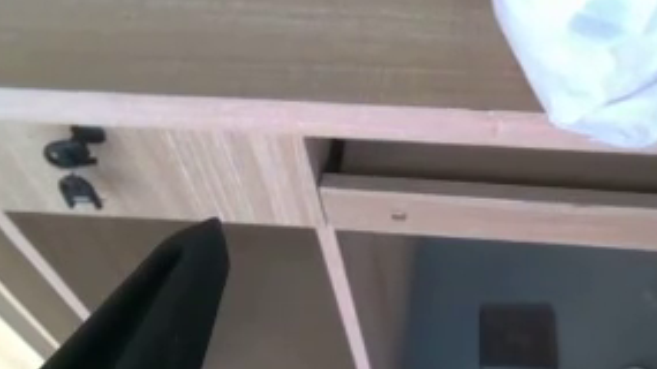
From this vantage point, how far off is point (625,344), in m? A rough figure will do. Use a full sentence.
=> Point (625,344) has a depth from the camera of 1.08 m.
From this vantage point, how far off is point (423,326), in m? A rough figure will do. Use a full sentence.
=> Point (423,326) has a depth from the camera of 1.15 m.
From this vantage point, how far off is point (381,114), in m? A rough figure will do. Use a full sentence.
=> Point (381,114) has a depth from the camera of 0.46 m.
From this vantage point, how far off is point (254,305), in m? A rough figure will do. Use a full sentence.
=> Point (254,305) has a depth from the camera of 1.08 m.
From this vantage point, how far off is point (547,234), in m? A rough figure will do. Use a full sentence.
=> Point (547,234) has a depth from the camera of 0.55 m.
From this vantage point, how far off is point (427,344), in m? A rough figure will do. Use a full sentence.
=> Point (427,344) has a depth from the camera of 1.13 m.
